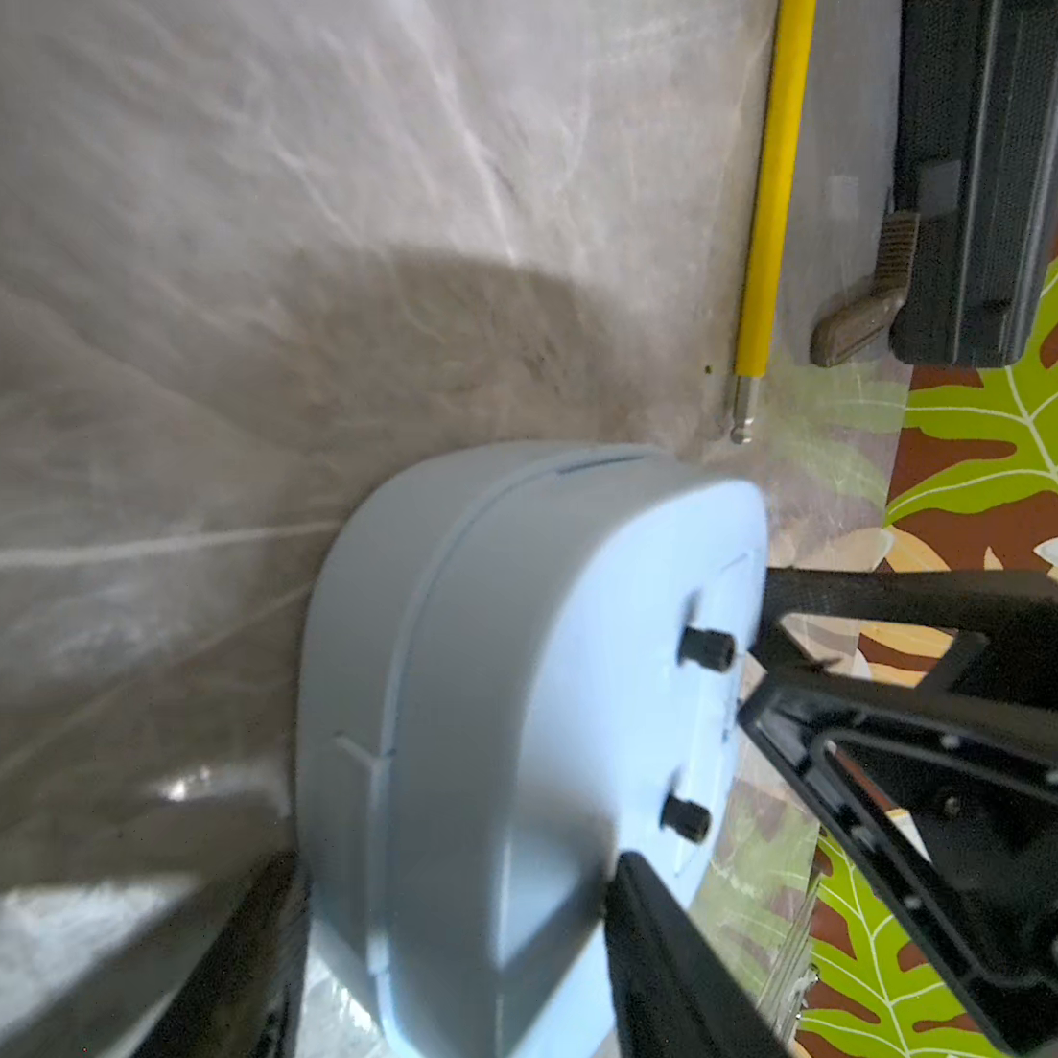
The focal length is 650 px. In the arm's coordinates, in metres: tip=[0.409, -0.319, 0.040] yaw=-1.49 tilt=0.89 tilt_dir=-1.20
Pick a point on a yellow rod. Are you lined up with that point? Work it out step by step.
Yellow rod: pixel (797, 11)
Going straight down, the gripper lands at: (458, 895)
Gap right in the picture ≈ 0.155 m
Gap up in the picture ≈ 0.158 m
Picture right, in the arm's axes = (cos(yaw), sin(yaw)) = (cos(-1.49), sin(-1.49)) = (0.081, -0.997)
Picture up, in the arm's axes = (-sin(yaw), cos(yaw)) = (0.997, 0.081)
Move = gap right × picture right + gap up × picture up = 0.155 × (0.081, -0.997) + 0.158 × (0.997, 0.081) = (0.170, -0.142) m
New position = tip + move = (0.409, -0.319) + (0.170, -0.142) = (0.579, -0.461) m
Length of the move = √(0.170² + (-0.142)²) = 0.222 m
Lined up (within 0.02 m)? 0.222 ≥ 0.02, so no
